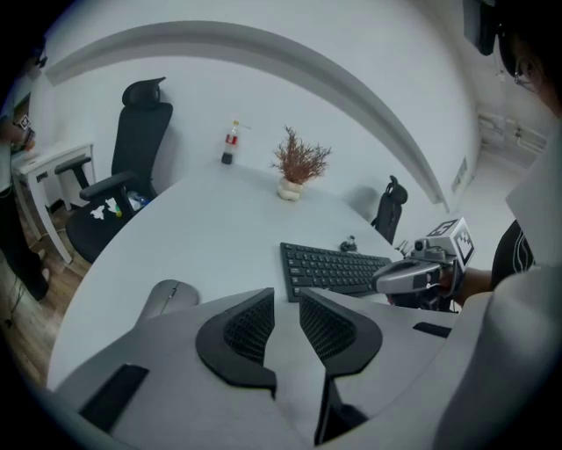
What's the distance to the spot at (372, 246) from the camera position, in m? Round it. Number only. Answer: 0.51
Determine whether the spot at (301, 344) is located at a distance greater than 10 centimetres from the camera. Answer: Yep.
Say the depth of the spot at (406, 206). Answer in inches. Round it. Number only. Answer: 50
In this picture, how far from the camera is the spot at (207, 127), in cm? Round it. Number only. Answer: 59
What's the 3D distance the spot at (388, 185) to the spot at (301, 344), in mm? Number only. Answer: 1183
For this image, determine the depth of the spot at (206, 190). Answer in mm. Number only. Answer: 386
